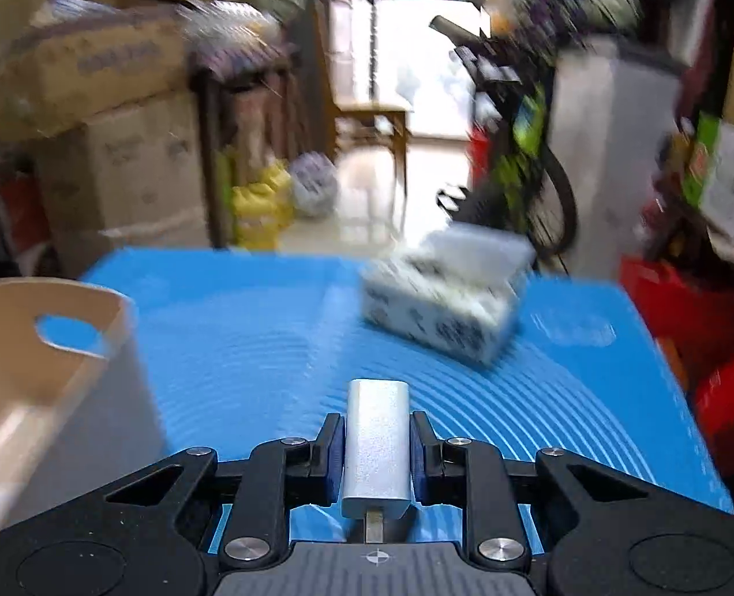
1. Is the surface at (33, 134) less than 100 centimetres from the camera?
yes
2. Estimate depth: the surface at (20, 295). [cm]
26.1 centimetres
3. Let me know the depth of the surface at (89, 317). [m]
0.256 metres
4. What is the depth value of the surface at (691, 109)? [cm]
79.5 centimetres
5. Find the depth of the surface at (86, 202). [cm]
80.6 centimetres
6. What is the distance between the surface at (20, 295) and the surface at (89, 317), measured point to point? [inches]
3.3 inches
